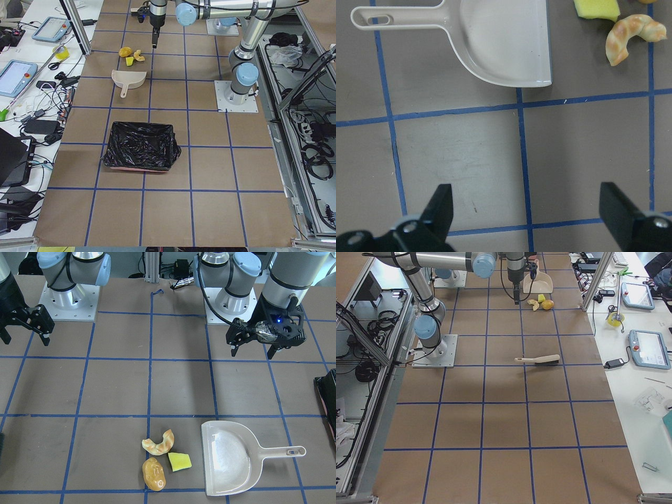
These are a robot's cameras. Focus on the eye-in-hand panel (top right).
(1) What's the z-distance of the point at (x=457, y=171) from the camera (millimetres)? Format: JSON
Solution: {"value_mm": 461}
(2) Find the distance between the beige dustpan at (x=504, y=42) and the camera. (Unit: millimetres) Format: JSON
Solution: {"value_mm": 427}
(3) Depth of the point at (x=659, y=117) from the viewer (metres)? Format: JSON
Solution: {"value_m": 0.45}
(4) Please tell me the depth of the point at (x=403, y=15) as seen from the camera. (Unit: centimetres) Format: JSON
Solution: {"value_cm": 35}
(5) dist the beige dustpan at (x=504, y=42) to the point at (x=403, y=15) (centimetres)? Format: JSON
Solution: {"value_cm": 16}
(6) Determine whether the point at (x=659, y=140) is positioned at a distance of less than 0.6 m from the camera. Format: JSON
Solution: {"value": true}
